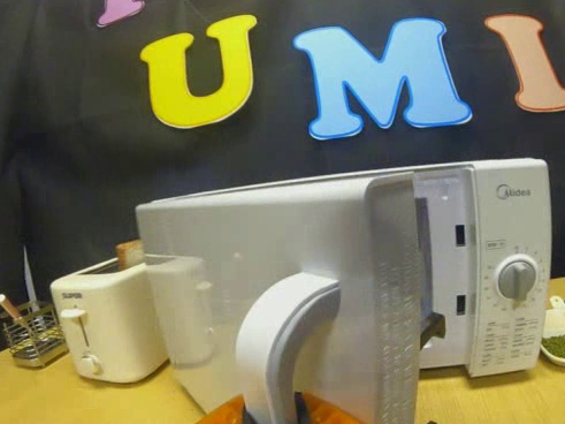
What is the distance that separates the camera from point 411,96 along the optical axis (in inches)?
28.17

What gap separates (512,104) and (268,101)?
0.527 m

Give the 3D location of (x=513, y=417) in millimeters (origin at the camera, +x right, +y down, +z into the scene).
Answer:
(199, 192, 228)

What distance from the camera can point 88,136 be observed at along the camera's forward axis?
2.888 ft

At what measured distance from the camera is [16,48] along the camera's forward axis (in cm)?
87.3

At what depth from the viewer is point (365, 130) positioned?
0.742 m

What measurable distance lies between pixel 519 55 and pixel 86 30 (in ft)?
3.792

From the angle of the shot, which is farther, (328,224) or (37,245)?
(37,245)

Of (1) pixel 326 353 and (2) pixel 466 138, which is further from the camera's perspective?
(2) pixel 466 138

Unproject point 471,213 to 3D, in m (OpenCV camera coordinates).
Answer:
(0.155, -0.002, 0.284)

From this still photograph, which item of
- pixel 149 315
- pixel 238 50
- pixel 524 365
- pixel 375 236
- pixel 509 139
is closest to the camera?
pixel 375 236

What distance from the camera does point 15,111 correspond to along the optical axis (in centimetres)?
88.3

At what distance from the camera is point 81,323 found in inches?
15.49

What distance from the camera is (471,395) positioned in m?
0.279

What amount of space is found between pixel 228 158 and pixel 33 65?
0.772 m

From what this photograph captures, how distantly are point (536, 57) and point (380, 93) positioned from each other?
16.02 inches

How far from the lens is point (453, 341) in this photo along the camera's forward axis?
312mm

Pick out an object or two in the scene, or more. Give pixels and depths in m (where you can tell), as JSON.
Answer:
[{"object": "wire rack", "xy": [32, 331]}, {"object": "white microwave", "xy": [497, 279], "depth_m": 0.280}, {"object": "white toaster", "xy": [106, 320], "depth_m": 0.389}]
